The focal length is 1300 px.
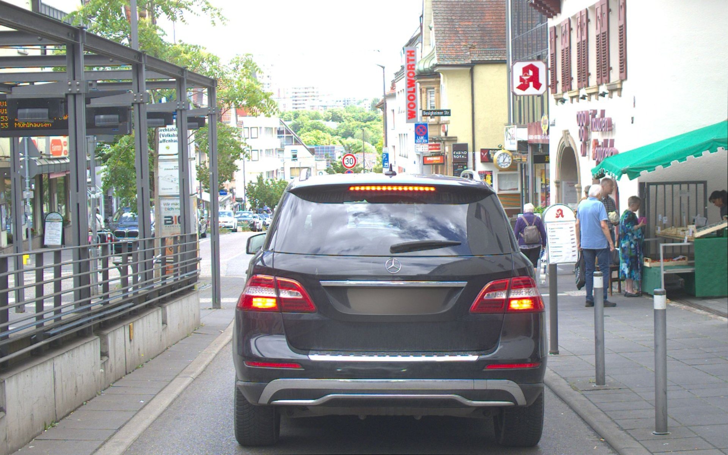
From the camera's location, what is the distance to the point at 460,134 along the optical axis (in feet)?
187

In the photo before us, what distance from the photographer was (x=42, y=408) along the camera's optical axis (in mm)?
8313

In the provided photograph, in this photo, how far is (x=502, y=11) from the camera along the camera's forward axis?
58.1 meters

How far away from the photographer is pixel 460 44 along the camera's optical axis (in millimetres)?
57227

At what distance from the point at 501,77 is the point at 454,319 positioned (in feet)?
165

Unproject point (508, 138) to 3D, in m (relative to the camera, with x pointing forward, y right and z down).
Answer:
(56.96, 6.45, -3.69)

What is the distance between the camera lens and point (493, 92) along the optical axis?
5680 cm

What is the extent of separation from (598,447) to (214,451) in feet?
8.12

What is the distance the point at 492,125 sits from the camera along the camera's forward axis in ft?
187

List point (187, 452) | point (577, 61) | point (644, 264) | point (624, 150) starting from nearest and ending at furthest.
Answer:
point (187, 452) < point (644, 264) < point (624, 150) < point (577, 61)

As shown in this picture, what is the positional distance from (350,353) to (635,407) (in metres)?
3.29

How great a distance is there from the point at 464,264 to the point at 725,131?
42.2 feet

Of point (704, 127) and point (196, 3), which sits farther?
point (196, 3)

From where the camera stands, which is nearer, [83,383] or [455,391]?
[455,391]

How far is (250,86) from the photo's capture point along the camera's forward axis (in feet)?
72.7

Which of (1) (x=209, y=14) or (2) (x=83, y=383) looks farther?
(1) (x=209, y=14)

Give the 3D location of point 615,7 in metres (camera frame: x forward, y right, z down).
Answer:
(23.46, 4.59, -3.86)

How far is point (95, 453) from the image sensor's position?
8.06 meters

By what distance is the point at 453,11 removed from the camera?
58.1m

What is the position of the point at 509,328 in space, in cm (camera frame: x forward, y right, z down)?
(740, 84, 60)

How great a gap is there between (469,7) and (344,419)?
52.0 meters

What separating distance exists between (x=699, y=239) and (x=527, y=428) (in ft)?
40.0

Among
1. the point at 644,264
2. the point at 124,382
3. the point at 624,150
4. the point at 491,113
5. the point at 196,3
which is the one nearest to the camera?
the point at 124,382
